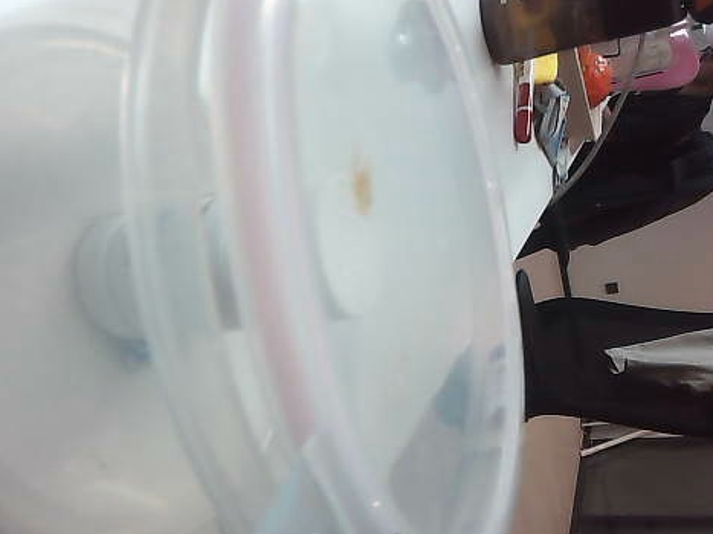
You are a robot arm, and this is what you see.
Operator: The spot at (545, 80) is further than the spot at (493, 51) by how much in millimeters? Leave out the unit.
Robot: 108
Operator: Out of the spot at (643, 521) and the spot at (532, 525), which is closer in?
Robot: spot at (532, 525)
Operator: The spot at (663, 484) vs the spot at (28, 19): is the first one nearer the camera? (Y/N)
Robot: N.
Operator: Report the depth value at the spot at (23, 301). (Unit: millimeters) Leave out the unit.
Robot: 157
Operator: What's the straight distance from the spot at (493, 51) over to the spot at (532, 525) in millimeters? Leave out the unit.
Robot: 3001
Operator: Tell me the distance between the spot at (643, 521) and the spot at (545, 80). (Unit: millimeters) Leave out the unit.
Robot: 3600
